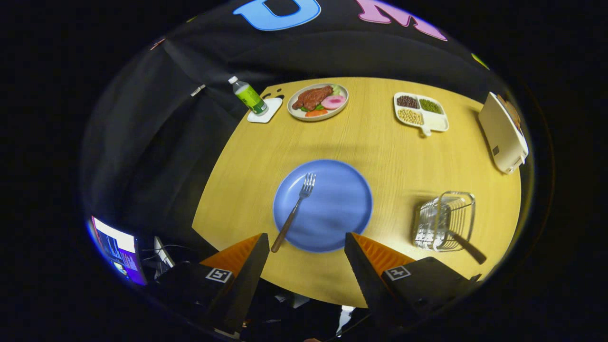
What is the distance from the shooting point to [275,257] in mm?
306

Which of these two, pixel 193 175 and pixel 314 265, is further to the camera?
pixel 193 175

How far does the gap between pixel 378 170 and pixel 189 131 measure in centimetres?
90.0

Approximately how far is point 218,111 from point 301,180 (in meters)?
0.800

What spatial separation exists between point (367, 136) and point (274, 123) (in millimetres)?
300

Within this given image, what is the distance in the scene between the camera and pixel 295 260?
0.290 meters

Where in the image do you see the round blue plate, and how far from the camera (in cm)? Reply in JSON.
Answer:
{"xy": [339, 204], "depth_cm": 30.2}

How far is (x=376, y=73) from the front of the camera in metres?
0.426

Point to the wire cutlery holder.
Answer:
(444, 221)

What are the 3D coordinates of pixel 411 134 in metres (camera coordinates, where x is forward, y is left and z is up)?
(0.308, -0.255, 0.122)

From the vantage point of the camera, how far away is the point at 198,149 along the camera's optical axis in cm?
72.2

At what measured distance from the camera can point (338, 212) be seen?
297 mm

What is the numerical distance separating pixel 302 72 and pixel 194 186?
89.9 centimetres

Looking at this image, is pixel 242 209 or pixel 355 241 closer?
pixel 355 241

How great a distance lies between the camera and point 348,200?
29.8cm

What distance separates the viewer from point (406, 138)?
12.12 inches

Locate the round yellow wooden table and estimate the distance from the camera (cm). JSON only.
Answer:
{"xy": [403, 156], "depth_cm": 29.5}

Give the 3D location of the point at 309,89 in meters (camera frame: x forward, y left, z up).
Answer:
(0.473, -0.007, 0.362)

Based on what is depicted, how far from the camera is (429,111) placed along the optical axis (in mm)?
292
